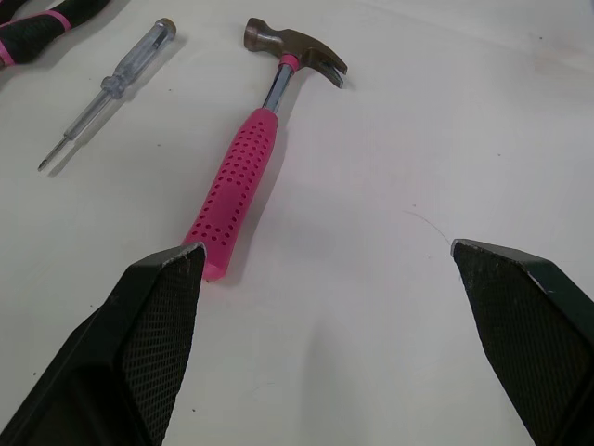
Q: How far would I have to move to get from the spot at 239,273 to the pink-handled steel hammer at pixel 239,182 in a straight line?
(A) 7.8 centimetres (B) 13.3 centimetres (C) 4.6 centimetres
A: (C) 4.6 centimetres
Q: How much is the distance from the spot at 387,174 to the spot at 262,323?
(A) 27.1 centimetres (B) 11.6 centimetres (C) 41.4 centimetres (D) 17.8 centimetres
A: (B) 11.6 centimetres
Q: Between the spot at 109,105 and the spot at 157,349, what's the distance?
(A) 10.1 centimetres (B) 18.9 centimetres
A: (B) 18.9 centimetres
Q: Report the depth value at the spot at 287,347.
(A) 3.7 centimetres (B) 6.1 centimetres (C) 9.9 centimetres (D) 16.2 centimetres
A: (D) 16.2 centimetres
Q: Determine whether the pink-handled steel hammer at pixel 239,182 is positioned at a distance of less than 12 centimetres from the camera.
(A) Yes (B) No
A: (B) No
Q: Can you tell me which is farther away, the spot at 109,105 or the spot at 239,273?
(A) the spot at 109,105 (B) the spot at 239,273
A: (A) the spot at 109,105
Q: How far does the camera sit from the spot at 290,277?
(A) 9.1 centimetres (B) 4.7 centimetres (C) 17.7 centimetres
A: (C) 17.7 centimetres
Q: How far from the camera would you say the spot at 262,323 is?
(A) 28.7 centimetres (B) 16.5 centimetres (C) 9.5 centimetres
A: (B) 16.5 centimetres
